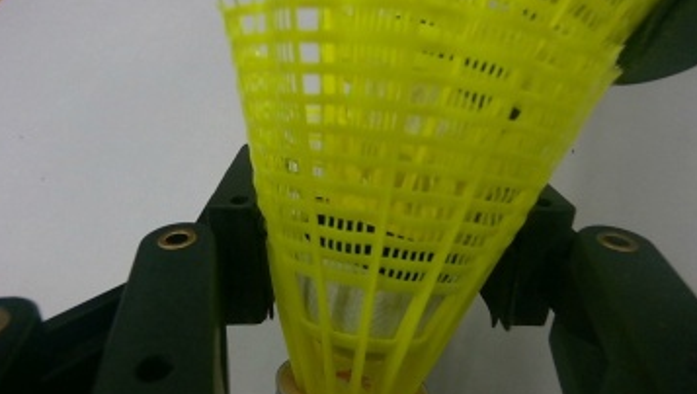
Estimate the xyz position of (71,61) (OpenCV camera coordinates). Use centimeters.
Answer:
(-15.7, -7.7, 23.5)

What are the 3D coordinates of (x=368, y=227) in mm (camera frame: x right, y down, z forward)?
(3, 5, 67)

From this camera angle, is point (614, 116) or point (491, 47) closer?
point (491, 47)

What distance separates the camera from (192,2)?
24.4cm

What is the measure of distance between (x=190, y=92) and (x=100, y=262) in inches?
3.47

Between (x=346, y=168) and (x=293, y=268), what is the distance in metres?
0.02

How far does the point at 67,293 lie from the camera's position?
0.15m

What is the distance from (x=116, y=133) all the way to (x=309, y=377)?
0.551 feet

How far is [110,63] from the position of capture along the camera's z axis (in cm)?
22.7

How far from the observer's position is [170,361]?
0.175 ft

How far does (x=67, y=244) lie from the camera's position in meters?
0.17

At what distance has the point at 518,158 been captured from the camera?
0.206 feet

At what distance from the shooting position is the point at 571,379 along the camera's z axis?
79 millimetres

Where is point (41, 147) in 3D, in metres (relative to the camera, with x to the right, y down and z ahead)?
(-0.149, -0.024, 0.201)

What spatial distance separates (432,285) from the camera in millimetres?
69

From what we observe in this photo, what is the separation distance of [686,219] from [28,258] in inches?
9.23

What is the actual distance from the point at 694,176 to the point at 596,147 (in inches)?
1.13

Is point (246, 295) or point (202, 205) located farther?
point (202, 205)

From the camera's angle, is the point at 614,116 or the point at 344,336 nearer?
the point at 344,336

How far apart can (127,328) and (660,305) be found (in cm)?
7.9

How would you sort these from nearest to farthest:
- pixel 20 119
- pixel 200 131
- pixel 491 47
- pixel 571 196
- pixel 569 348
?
pixel 491 47
pixel 569 348
pixel 571 196
pixel 200 131
pixel 20 119

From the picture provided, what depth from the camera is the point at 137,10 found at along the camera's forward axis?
0.822 feet

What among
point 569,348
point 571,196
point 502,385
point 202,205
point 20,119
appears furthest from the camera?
point 20,119
